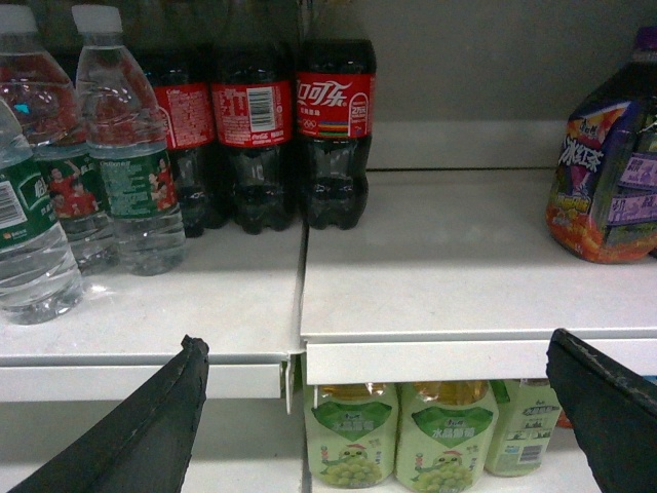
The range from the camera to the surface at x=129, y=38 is 36.1 cm.
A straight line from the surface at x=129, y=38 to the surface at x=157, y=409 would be 39.0 cm long.
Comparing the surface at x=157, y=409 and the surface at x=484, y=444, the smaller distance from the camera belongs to the surface at x=157, y=409.
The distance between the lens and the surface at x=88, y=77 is 31.5 cm.
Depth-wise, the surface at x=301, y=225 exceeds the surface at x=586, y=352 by 39.8 cm.
